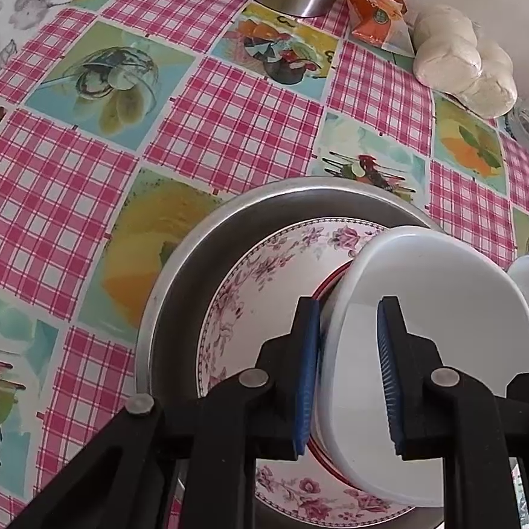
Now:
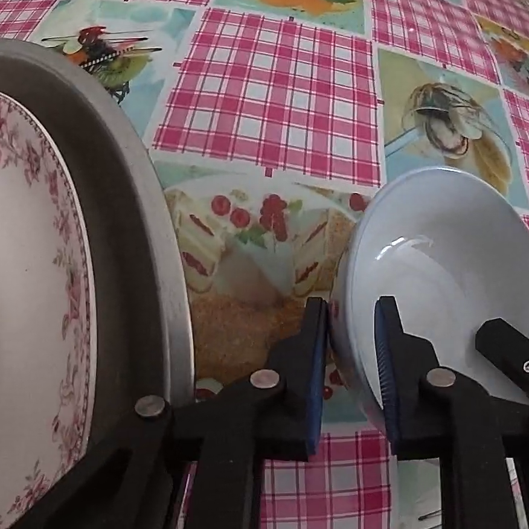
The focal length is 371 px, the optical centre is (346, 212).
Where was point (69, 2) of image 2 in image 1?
[336, 118]
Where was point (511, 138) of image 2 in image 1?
out of view
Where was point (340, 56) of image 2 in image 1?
[497, 212]
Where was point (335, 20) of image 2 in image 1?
[493, 183]
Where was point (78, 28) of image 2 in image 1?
[356, 152]
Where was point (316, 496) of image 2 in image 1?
hidden
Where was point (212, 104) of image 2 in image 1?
hidden
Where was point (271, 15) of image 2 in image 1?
[463, 174]
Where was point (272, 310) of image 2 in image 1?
hidden
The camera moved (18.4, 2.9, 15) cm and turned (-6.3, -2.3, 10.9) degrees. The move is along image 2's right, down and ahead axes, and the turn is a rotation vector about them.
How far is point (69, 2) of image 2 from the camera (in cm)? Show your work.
Match in image 1: (336, 118)
Lens distortion: too large to triangulate
Depth by eye: about 17.9 cm
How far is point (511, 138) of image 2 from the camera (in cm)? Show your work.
Match in image 1: out of view, so can't triangulate
Depth by eye: about 26.4 cm
